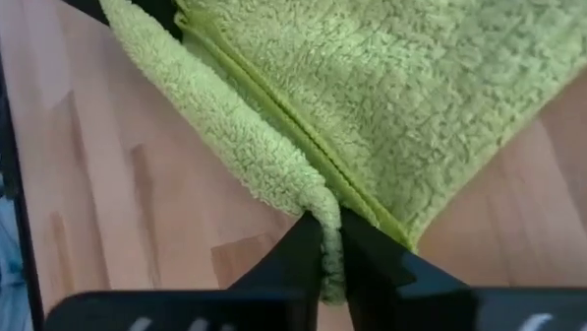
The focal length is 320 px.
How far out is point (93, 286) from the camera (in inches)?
7.78

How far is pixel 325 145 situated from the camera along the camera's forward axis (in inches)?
4.49

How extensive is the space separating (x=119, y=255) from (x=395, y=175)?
0.533ft

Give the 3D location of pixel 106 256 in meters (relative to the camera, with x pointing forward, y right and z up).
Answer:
(0.189, -0.111, -0.054)

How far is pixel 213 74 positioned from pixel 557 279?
0.136 m

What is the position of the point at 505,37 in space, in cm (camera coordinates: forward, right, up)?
(8.6, 5.9, 3.5)

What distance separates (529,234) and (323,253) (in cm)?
5.6

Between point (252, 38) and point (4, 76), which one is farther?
point (4, 76)

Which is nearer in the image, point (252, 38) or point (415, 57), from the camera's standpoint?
point (415, 57)

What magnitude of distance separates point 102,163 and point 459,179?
18.9cm

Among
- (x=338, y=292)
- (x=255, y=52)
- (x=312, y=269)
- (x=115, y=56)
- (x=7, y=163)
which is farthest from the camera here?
(x=7, y=163)

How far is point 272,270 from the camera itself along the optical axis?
6.5 cm

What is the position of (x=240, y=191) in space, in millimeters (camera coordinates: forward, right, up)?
(135, -22, -11)

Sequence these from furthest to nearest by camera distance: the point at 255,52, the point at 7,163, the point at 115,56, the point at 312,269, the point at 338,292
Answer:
the point at 7,163
the point at 115,56
the point at 255,52
the point at 338,292
the point at 312,269

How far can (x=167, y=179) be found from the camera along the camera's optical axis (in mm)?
159

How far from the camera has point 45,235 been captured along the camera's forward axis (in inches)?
9.11

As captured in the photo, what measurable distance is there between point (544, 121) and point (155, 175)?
0.160 meters

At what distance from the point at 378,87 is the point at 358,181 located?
3.2cm

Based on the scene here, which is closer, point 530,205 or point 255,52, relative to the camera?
point 530,205

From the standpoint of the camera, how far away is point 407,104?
100 mm

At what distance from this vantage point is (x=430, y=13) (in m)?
0.097

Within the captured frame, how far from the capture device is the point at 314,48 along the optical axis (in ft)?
0.386

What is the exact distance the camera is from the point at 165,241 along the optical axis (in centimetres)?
16.1
